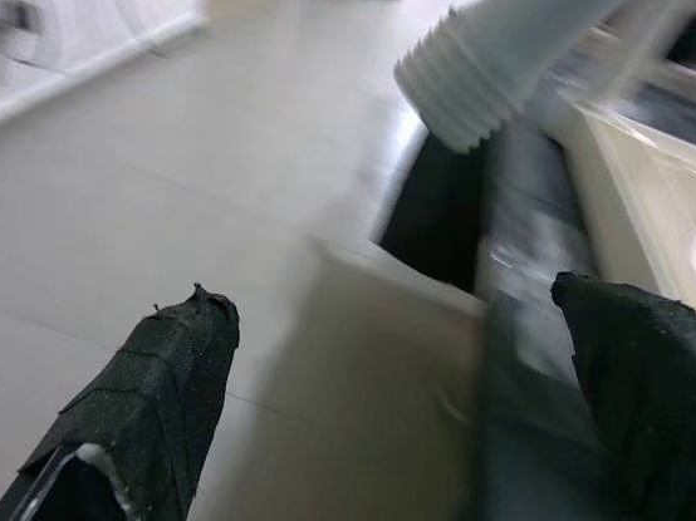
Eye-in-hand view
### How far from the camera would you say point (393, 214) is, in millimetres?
1022 millimetres.

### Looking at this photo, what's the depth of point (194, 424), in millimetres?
75 millimetres.

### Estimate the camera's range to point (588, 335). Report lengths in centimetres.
9.0 centimetres.

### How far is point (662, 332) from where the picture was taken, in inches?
2.8 inches.

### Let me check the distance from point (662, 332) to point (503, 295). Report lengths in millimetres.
225 millimetres.

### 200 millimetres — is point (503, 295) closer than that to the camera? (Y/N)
N.

